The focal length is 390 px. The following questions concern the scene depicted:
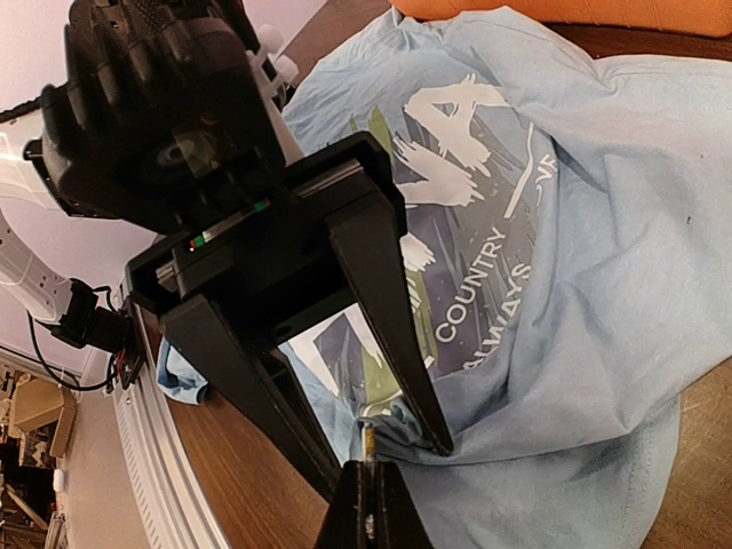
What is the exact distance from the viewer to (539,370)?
140mm

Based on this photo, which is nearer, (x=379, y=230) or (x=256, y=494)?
(x=379, y=230)

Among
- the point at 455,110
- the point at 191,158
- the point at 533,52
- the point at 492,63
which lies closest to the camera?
the point at 191,158

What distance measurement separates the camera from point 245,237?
0.11m

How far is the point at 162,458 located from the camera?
0.34 meters

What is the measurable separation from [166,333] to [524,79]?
0.793ft

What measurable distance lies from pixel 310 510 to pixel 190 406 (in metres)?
0.19

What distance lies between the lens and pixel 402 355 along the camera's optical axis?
107mm

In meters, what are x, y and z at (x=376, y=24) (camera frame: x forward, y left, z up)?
(0.390, -0.006, 0.288)

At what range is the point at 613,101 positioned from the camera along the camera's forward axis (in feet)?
0.64

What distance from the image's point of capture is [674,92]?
16.4cm

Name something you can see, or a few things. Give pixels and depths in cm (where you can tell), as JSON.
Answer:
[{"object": "shirt", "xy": [595, 297], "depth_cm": 16.4}, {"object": "brooch", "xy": [368, 439]}]

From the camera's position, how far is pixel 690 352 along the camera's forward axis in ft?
0.40

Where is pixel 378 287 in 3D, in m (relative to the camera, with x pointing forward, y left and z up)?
(0.109, -0.002, -0.004)

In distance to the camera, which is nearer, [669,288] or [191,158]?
[191,158]

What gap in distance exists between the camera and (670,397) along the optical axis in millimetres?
118

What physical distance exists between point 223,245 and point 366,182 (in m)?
0.05

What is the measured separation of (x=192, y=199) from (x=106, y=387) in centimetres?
62.1
